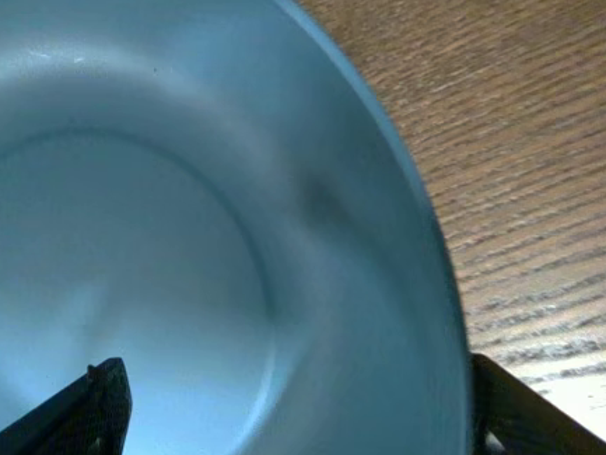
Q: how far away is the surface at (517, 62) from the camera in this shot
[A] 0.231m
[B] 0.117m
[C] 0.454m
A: [B] 0.117m
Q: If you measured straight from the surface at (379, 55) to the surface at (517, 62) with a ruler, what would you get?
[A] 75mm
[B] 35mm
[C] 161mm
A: [B] 35mm
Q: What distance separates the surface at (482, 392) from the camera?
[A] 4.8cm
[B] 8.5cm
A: [B] 8.5cm
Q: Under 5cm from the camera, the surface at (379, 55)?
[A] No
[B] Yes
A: [A] No
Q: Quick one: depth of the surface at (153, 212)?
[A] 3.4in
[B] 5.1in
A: [B] 5.1in
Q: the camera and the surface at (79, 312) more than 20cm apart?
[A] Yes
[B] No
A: [B] No
